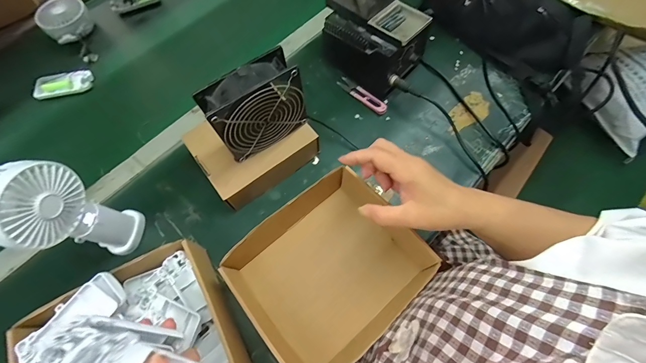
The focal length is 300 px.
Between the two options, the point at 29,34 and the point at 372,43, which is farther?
the point at 29,34

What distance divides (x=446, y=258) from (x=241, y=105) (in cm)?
40.0

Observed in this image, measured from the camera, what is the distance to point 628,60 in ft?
3.829

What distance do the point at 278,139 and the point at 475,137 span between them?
12.68 inches

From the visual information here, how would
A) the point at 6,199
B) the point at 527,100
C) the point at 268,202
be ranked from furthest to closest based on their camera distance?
the point at 527,100 > the point at 268,202 > the point at 6,199

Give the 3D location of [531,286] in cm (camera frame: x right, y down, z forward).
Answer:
(17.3, 8.8, 25.3)

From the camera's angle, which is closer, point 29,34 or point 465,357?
point 465,357

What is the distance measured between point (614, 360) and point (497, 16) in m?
0.557

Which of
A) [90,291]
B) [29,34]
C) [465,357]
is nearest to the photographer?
[465,357]

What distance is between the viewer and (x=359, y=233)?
0.449m

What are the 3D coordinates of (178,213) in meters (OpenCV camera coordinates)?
(-0.219, 0.048, 0.460)

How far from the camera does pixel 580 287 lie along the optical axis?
226mm

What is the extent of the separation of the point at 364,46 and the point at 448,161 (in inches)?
8.97

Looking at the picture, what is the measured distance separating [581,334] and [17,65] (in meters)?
0.945

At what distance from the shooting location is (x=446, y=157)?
1.624ft

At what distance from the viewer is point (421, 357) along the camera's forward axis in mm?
261

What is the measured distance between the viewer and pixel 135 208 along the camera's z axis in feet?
1.506

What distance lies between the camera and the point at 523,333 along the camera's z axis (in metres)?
0.225

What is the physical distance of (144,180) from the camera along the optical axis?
0.479 metres

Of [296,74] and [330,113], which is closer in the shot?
[296,74]

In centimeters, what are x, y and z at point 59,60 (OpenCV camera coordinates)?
(-54.5, -25.0, 62.9)

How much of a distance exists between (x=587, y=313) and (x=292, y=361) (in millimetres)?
311

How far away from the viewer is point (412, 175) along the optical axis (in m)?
0.320
